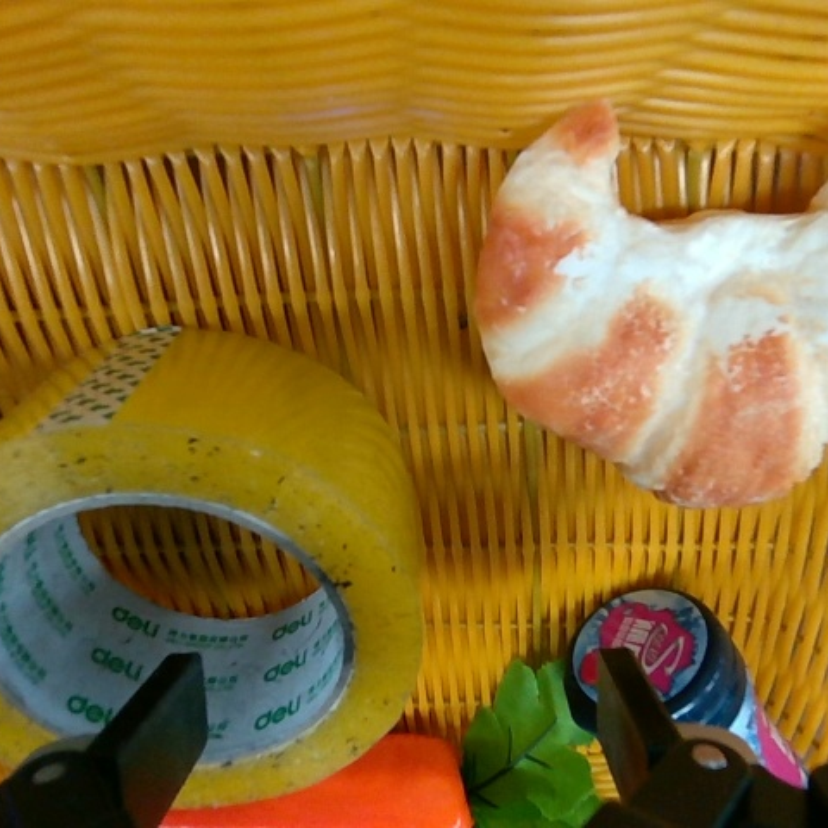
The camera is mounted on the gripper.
Judging by the photo, is the croissant at (735, 326) left of the gripper fingertips or right of them?
A. left B. right
B
in the image, relative to the tape at (150, 570), is the croissant at (735, 326) left or right?
A. left B. right
B
When the croissant at (735, 326) is moved over to the red-capped bottle at (659, 652), does it end up farther from the camera or closer to it?
A. closer B. farther
B
For a robot that picked up the red-capped bottle at (659, 652), which way would it carry it to reach the tape at (150, 570), left or right in the frame?
A. right B. left
B
